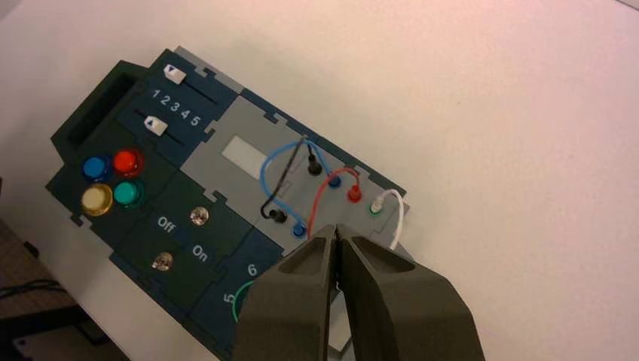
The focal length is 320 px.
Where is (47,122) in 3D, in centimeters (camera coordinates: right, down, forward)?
(-38.1, -8.5, 45.3)

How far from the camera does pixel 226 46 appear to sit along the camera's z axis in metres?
0.45

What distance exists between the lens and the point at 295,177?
30.9 cm

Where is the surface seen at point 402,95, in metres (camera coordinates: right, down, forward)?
(0.113, -0.112, 0.411)

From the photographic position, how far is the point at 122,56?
468mm

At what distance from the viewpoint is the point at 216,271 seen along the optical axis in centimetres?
29.4

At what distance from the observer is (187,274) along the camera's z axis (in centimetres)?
29.6

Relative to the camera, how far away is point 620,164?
36.5 cm

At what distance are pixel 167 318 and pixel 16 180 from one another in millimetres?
295

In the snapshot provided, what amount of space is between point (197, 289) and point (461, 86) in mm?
385

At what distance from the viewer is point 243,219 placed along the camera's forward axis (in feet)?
1.00

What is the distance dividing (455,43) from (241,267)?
386 mm

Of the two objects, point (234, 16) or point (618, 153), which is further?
point (234, 16)

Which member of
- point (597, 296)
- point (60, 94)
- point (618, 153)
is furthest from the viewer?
point (60, 94)

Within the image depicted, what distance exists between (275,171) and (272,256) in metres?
0.08

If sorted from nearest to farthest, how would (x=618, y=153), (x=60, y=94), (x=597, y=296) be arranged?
(x=597, y=296) < (x=618, y=153) < (x=60, y=94)

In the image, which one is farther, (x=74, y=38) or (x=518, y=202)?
(x=74, y=38)

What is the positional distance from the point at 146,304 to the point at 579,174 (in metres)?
0.53

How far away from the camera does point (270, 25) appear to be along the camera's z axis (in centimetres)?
45.6

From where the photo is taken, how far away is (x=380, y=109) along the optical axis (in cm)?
40.9

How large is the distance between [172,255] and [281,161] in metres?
0.14

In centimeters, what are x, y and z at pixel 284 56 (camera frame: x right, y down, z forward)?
(-4.2, -17.5, 44.2)

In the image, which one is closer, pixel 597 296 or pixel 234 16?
pixel 597 296
